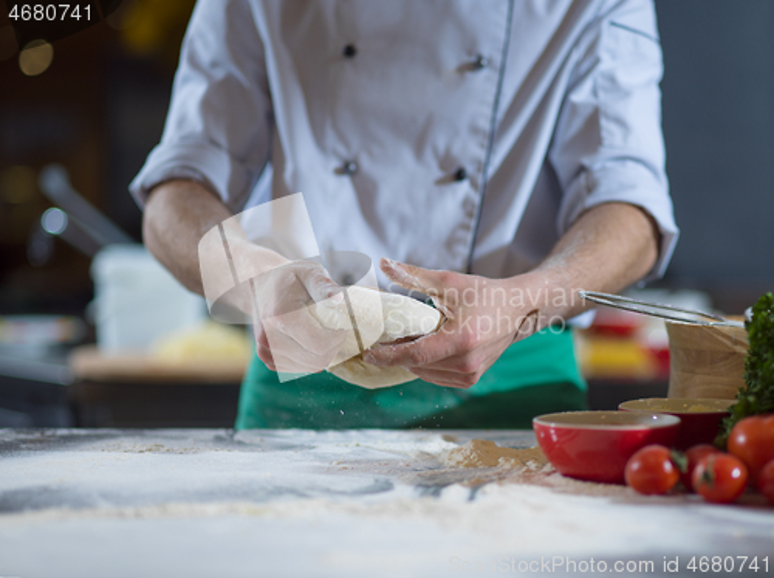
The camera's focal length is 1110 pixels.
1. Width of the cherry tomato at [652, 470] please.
Roughly 0.039 m.
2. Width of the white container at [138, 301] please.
Roughly 0.190 m.
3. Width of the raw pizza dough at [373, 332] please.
Roughly 0.109 m.
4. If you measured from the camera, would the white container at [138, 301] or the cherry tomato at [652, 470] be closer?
The cherry tomato.
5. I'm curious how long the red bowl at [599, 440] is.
Roughly 0.110 m.
